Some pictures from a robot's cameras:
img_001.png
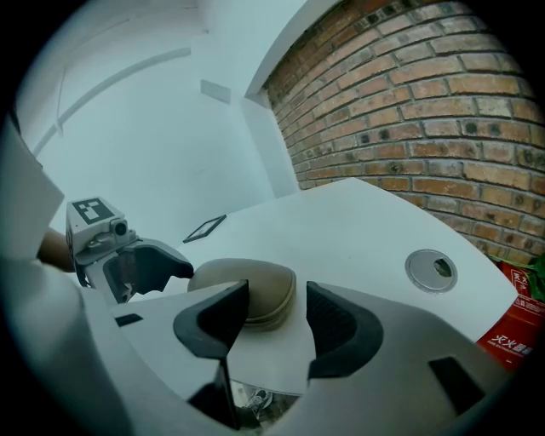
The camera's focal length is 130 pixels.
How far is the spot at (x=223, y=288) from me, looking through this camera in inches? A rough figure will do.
4 inches.
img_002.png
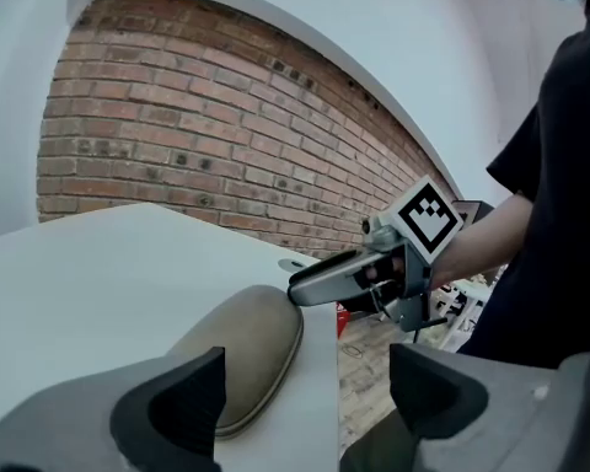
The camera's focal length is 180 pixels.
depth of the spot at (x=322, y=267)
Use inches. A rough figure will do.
8 inches.
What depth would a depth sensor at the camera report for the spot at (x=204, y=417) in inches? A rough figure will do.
2 inches.
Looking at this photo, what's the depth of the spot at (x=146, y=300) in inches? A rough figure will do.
7 inches.
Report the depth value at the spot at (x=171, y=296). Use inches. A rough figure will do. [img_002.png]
8 inches.
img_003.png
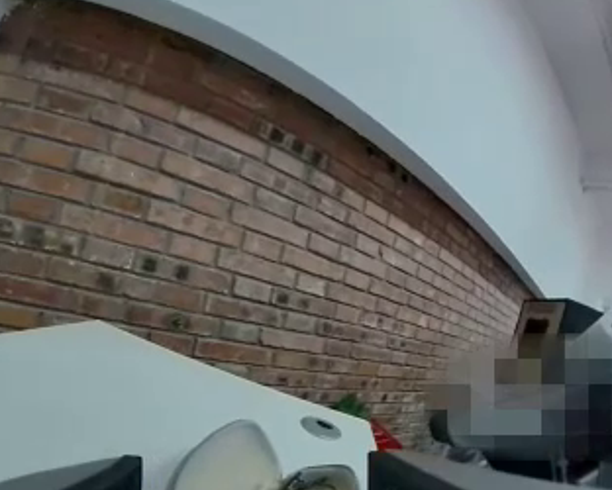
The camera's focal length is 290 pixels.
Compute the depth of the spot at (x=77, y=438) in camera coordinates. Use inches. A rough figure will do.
8 inches.
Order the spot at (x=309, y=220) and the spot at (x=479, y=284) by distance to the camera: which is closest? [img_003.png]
The spot at (x=309, y=220).
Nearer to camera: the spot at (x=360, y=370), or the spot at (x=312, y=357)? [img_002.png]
The spot at (x=312, y=357).
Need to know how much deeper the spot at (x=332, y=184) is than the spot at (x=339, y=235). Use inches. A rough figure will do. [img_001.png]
12 inches.
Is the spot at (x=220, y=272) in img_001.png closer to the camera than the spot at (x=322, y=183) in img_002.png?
Yep.
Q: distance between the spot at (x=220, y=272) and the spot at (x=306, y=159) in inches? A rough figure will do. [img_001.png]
29 inches.
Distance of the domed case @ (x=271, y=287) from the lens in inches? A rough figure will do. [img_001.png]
5 inches.
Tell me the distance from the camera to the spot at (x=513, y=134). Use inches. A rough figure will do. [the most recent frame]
54 inches.
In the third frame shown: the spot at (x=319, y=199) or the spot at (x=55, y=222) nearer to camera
The spot at (x=55, y=222).
